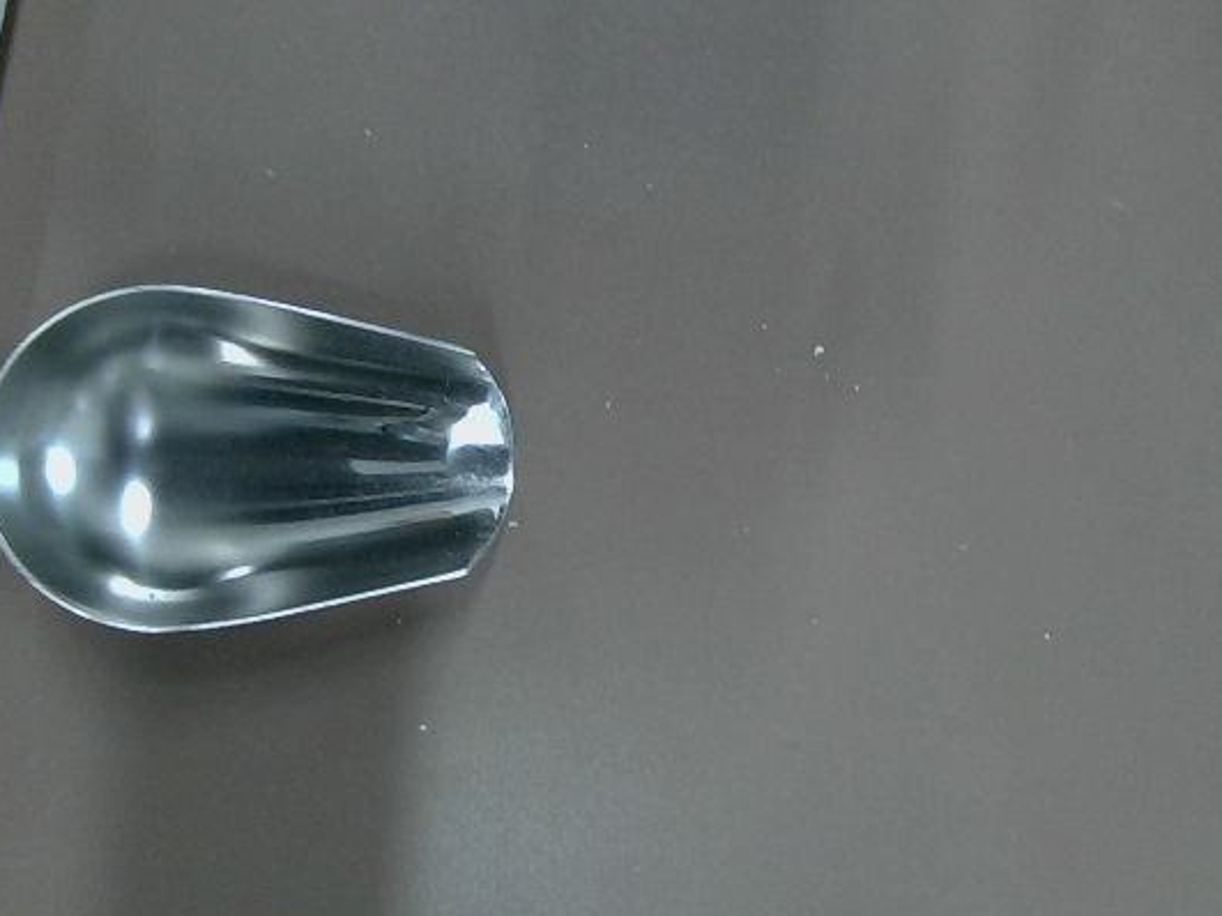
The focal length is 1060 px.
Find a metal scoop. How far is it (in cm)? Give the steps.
Location: (192, 459)
Edge pixels: (189, 288), (189, 629)
Size in pixels = 629 − 288 = 341 px
Physical size ≈ 9.8 cm
Depth = focal length × physical size ÷ size in pixels = 1060 × 9.8 ÷ 341 = 30.5 cm
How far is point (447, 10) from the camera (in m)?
0.34
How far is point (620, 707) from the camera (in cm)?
34.8
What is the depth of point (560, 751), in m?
0.35
